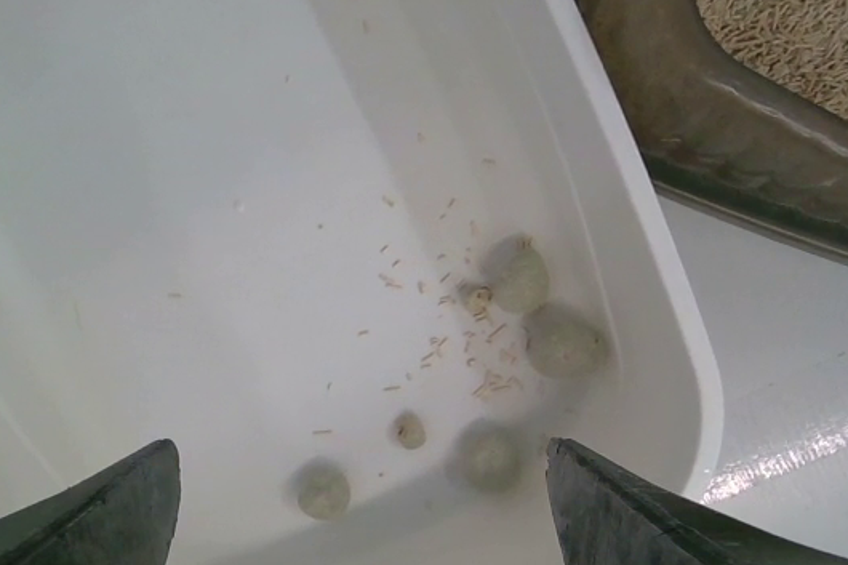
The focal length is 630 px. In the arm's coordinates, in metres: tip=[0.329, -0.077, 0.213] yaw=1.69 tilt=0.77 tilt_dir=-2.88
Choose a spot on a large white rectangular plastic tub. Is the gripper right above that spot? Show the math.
Large white rectangular plastic tub: pixel (133, 204)
Going straight down, the gripper lands at: (413, 368)
Gap right in the image ≈ -0.157 m
Gap up in the image ≈ 0.091 m
Image right, in the arm's axes = (cos(yaw), sin(yaw)) = (cos(1.69), sin(1.69)) = (-0.119, 0.993)
Image up, in the arm's axes = (-sin(yaw), cos(yaw)) = (-0.993, -0.119)
Move = gap right · image right + gap up · image up = -0.157 · (-0.119, 0.993) + 0.091 · (-0.993, -0.119) = (-0.072, -0.167) m
Target = tip + move = (0.329, -0.077) + (-0.072, -0.167) = (0.257, -0.244) m
Length of the move = √((-0.072)² + (-0.167)²) = 0.182 m
Lined up (within 0.02 m)? 0.182 ≥ 0.02, so no
